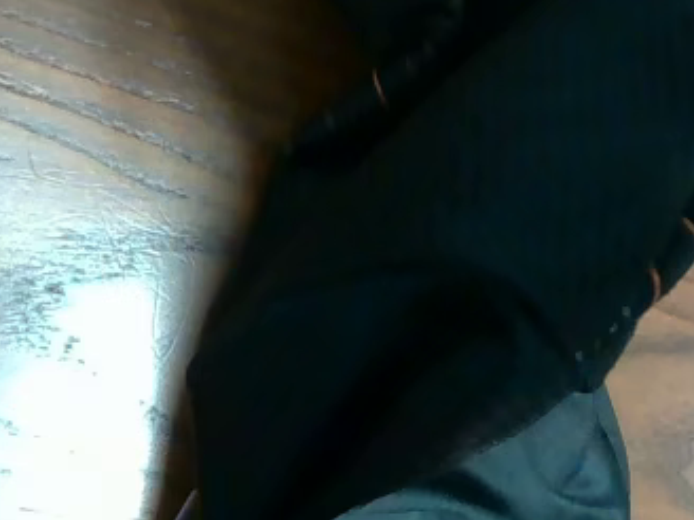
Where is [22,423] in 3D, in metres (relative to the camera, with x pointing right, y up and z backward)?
(-0.088, -0.044, -0.174)

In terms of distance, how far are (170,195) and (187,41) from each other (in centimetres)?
3.6

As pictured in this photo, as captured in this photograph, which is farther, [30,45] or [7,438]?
[7,438]

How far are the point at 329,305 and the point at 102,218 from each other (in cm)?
5.9

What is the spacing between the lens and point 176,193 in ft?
0.539

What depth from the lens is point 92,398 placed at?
0.177 m

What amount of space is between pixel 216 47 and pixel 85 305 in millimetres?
71

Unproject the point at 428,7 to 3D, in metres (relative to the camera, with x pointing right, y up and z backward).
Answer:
(0.017, 0.056, -0.158)

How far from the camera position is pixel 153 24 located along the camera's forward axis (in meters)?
0.149

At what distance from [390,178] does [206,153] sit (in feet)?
0.144

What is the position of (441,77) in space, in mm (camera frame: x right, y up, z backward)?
(21, 42, -163)

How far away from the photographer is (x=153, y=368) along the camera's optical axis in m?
0.179

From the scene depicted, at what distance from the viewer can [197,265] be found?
0.565 ft

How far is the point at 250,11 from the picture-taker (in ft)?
0.507

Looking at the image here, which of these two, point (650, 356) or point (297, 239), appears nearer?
point (297, 239)

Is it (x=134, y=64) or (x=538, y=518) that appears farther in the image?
(x=538, y=518)

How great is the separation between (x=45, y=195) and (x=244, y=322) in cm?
5.7

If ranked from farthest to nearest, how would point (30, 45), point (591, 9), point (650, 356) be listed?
1. point (650, 356)
2. point (591, 9)
3. point (30, 45)

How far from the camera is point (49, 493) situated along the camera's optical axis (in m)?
0.184

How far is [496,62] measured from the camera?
16.0 centimetres

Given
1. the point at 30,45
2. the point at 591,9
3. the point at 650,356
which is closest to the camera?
the point at 30,45

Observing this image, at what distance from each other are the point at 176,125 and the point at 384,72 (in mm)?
49

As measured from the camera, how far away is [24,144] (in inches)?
5.90
